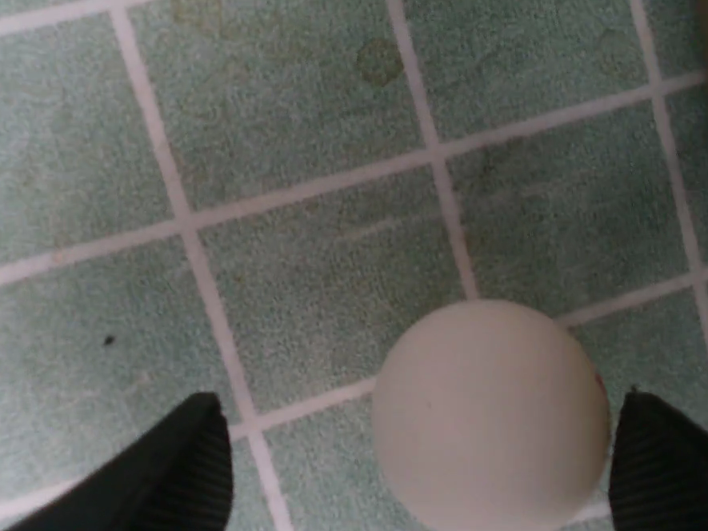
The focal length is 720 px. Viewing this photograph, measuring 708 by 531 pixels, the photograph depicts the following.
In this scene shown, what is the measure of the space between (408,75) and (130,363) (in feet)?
0.260

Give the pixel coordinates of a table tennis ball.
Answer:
(490, 421)

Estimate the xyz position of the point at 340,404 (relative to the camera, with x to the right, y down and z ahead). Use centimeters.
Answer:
(-0.3, 2.9, 15.0)

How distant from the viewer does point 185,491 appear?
97 millimetres

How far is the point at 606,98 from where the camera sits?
0.500 ft

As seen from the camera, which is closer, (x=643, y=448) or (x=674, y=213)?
(x=643, y=448)

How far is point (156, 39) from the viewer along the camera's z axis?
0.460 ft

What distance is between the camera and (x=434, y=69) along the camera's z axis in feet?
0.484

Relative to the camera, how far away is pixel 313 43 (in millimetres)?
144

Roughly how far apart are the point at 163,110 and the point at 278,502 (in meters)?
0.081

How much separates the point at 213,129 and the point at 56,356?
0.172 feet

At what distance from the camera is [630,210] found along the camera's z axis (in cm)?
15.5

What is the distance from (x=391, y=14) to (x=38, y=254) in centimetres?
8.2

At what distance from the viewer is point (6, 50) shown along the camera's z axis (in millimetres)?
137

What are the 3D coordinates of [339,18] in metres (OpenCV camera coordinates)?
(-0.003, -0.049, 0.144)

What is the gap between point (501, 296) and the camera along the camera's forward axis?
0.153 m

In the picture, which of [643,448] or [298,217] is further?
[298,217]
